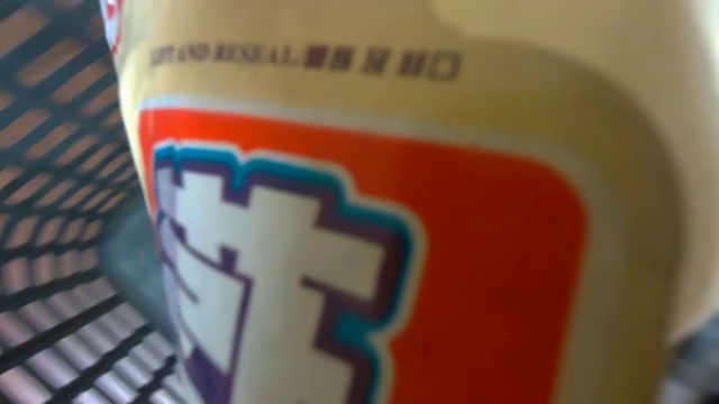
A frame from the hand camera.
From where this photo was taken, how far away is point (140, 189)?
The camera is 319 mm from point (140, 189).
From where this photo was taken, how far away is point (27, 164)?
The camera is 199 mm from point (27, 164).
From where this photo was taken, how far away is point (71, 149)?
The camera is 215 mm from point (71, 149).
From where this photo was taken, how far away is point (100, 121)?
The camera is 215 mm from point (100, 121).
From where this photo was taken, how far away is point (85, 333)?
The camera is 253 mm from point (85, 333).
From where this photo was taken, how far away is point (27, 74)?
The camera is 157 mm from point (27, 74).
